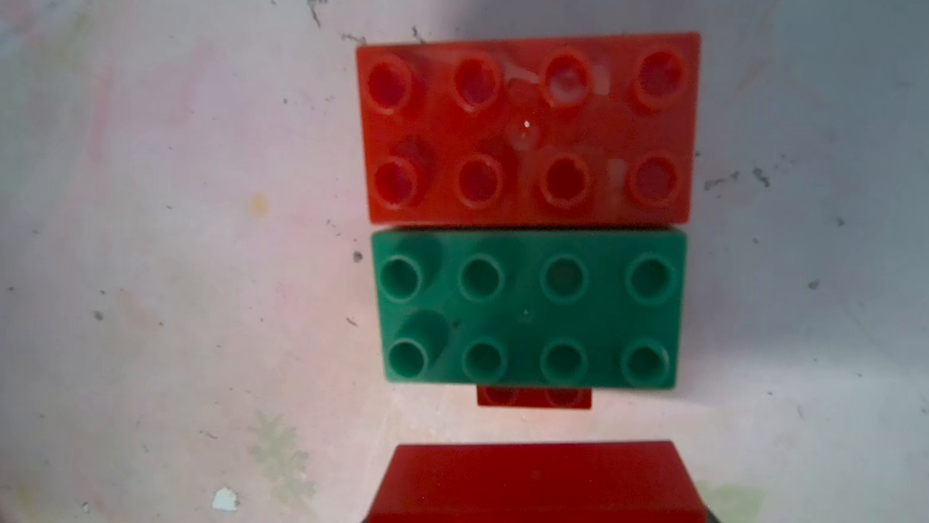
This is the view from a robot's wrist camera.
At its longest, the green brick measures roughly 2.4 inches.
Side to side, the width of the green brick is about 1.2 inches.
